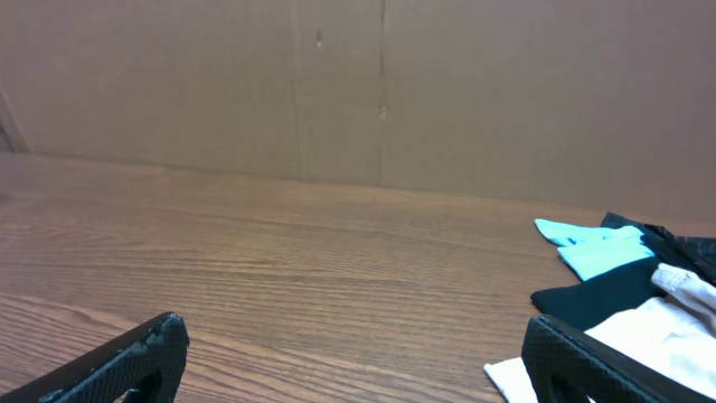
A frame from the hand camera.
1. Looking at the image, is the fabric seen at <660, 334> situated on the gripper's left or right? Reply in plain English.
Right!
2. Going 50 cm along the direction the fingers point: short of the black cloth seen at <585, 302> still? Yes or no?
No
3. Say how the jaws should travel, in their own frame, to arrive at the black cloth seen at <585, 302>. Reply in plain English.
It's 22.7 cm right, 17.0 cm down and 21.2 cm forward in the gripper's frame.
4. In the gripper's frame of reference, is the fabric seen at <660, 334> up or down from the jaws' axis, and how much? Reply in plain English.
For the arm to point straight at the fabric seen at <660, 334>, its up/down shift in the gripper's frame is 16.1 cm down.
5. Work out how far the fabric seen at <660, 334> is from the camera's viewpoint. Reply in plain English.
Depth: 30.7 cm.
